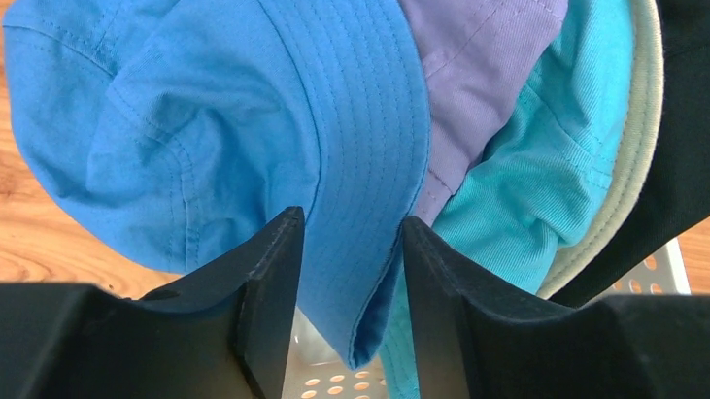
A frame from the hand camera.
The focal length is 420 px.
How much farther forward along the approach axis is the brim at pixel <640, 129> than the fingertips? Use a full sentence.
To be level with the brim at pixel <640, 129>, the gripper must still advance 0.021m.

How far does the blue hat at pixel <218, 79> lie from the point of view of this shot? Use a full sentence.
Looking through the camera, the blue hat at pixel <218, 79> is about 0.179m away.

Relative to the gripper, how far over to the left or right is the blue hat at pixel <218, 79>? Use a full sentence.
Seen from the wrist camera, the blue hat at pixel <218, 79> is offset from the fingertips by 0.059m to the left.

